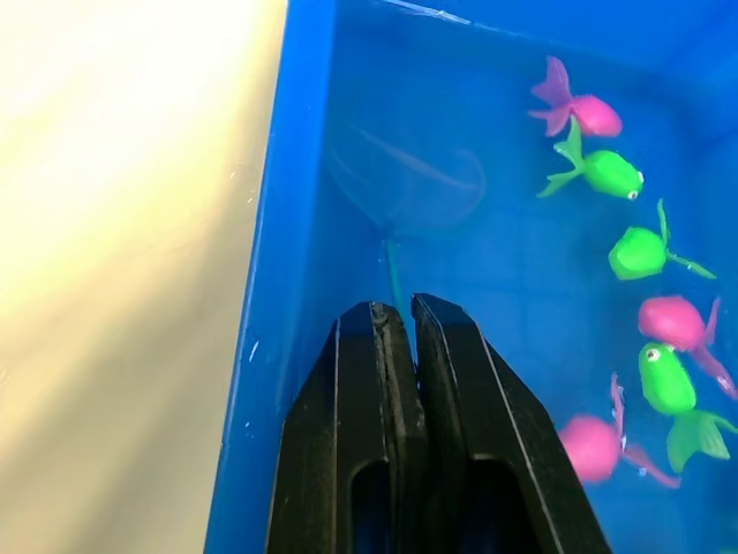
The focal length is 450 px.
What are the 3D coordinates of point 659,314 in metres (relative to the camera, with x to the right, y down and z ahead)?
(0.106, 0.015, 0.166)

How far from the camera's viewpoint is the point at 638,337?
162 mm

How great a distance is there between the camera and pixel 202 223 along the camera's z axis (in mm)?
159

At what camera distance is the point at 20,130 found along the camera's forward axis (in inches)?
6.12

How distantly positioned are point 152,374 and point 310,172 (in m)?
0.095

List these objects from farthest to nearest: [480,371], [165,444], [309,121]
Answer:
[165,444] → [309,121] → [480,371]

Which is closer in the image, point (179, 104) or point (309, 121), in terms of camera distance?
point (309, 121)

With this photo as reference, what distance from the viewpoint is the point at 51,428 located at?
134 mm

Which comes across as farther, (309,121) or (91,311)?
(91,311)

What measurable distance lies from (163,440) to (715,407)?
0.188 m

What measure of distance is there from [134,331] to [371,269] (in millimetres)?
79

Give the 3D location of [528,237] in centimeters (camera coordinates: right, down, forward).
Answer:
(5.7, -1.3, 16.3)

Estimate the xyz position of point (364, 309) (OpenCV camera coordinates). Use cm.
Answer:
(-0.1, 0.7, 8.0)

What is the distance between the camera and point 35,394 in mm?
135

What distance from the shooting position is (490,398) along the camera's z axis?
0.207 ft

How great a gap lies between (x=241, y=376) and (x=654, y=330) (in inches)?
6.06

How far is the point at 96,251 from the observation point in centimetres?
14.9

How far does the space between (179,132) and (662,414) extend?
0.199 meters

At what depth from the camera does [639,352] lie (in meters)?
0.159

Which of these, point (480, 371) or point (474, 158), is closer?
point (480, 371)

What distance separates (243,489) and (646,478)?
13.4cm

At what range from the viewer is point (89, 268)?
147 mm

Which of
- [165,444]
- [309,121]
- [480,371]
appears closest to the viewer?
[480,371]
